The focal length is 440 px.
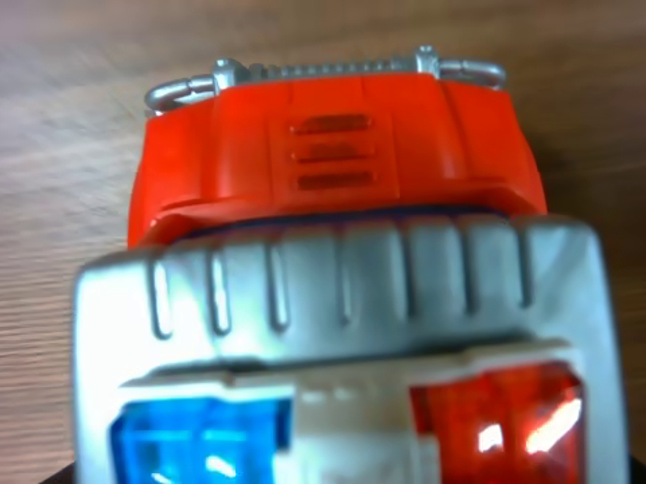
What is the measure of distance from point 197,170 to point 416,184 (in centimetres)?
3.3

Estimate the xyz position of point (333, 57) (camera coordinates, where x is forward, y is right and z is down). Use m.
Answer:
(0.119, 0.003, -0.050)

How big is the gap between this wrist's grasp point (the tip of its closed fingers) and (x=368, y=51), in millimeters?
89

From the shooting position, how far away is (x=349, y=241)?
5.6 centimetres

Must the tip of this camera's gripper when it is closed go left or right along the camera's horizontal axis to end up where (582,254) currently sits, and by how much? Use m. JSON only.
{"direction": "right", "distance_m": 0.026}

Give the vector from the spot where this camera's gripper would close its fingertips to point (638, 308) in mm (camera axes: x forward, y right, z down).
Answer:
(30, 89, -13)

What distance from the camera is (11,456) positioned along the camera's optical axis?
13.9cm

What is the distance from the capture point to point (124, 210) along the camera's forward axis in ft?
0.418

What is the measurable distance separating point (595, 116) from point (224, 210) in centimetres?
11.1

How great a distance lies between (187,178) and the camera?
6.8cm

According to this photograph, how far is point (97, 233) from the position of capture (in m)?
0.129

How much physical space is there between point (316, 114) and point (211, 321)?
34 millimetres

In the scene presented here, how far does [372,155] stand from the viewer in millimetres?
64

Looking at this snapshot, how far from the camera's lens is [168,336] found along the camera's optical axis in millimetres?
57

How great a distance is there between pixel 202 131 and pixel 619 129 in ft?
0.380

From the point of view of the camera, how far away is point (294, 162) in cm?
6.5

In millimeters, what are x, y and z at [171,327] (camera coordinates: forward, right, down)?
(57, -19, 11)

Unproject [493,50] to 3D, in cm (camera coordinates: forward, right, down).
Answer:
(11.7, 4.7, -5.3)

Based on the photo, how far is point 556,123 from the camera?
0.119 m

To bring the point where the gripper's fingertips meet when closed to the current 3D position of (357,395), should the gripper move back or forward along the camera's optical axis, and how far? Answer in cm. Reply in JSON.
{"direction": "back", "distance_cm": 4.3}

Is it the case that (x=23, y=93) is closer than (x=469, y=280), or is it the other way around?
(x=469, y=280)

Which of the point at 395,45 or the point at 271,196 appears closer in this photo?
the point at 271,196

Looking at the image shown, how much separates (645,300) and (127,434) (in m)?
0.141

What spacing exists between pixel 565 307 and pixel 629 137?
0.094 metres

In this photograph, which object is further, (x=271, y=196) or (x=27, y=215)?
(x=27, y=215)
